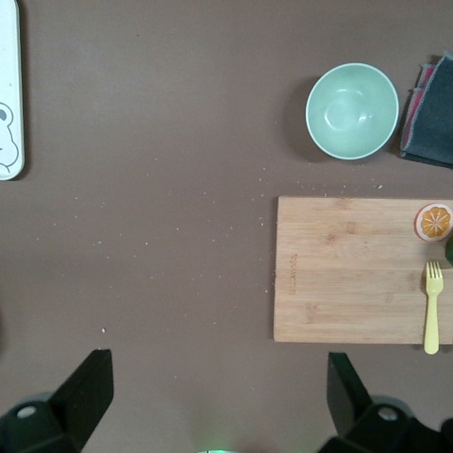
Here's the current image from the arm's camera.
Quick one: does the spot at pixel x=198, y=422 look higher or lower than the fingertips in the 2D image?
Lower.
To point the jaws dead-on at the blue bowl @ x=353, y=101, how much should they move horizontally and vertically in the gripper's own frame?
15.9 centimetres right / 19.3 centimetres up.
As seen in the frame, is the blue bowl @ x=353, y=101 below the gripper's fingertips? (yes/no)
No.
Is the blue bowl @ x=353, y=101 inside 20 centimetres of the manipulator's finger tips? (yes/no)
No.
